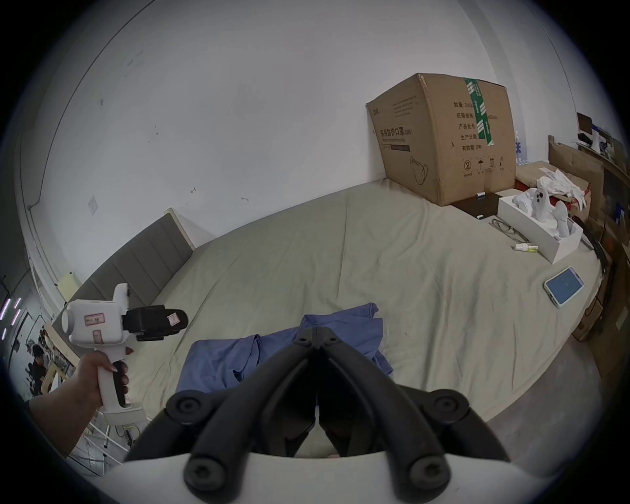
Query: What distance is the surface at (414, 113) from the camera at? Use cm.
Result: 50.0 centimeters
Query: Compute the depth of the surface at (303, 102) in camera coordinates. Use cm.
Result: 85.6 centimeters
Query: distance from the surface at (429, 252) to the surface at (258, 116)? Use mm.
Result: 1122 millimeters
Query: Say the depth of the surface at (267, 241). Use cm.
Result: 82.9 centimeters
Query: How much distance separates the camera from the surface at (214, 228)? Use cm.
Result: 123.8 centimeters
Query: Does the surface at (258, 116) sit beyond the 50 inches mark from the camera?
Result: no
